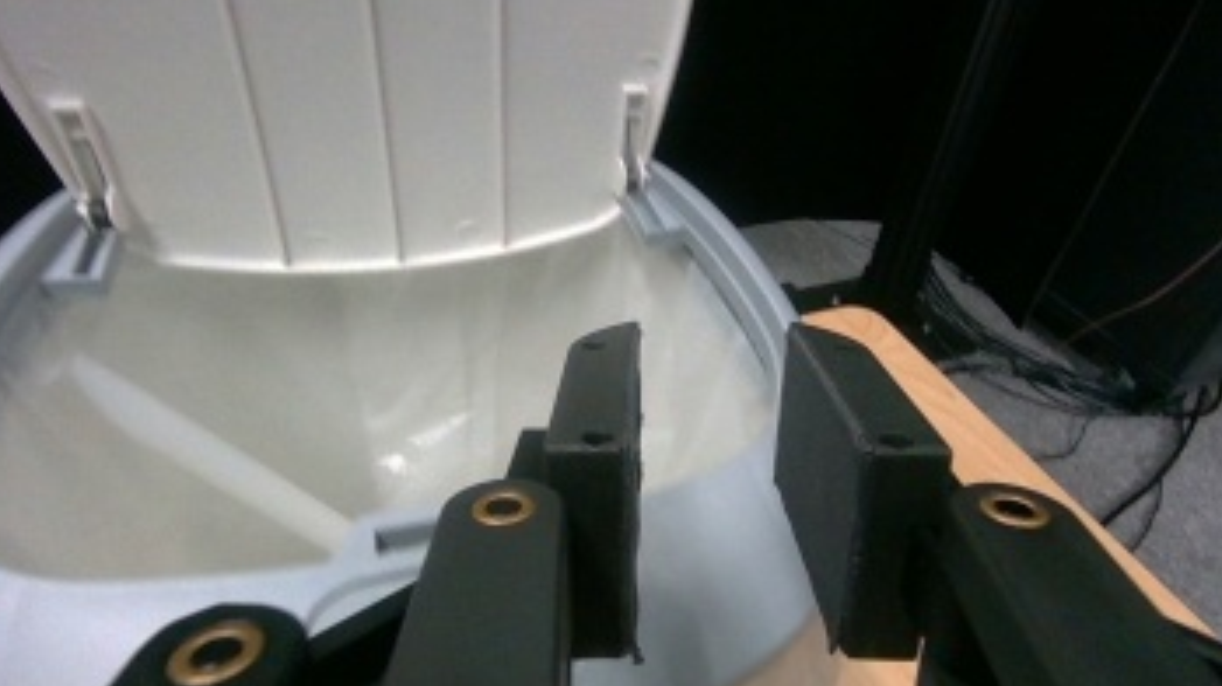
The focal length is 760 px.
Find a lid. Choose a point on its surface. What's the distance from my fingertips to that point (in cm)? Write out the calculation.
Where the fingertips would meet: at (695, 400), depth ≈ 11.2 cm
Lid: at (330, 103), depth ≈ 20.0 cm
Ahead = object depth − fingertip depth = 20.0 − 11.2 = 8.8 cm
Right of the fingertips ≈ -8.9 cm
Down from the fingertips ≈ -7.3 cm
Distance = √(ahead² + right² + down²) = √(8.8² + (-8.9)² + (-7.3)²) = 14.5 cm
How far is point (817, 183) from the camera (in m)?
1.58
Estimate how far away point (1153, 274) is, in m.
1.32
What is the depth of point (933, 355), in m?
1.60
